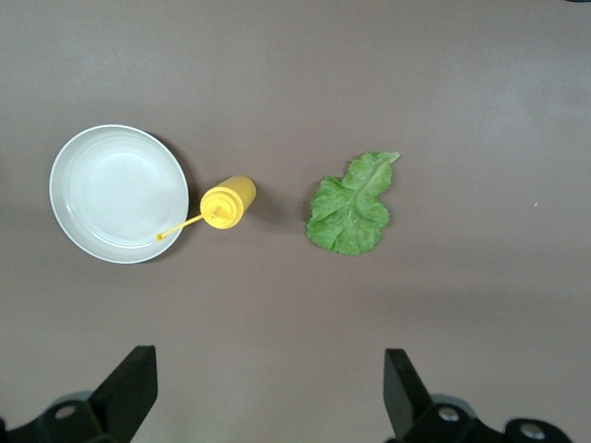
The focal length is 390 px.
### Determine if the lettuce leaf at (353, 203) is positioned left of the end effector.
no

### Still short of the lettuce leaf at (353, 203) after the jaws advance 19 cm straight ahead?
yes

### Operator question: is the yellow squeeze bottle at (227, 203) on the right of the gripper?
no

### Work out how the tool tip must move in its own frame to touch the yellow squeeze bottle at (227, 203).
left by 6.5 cm, up by 4.3 cm, forward by 26.4 cm

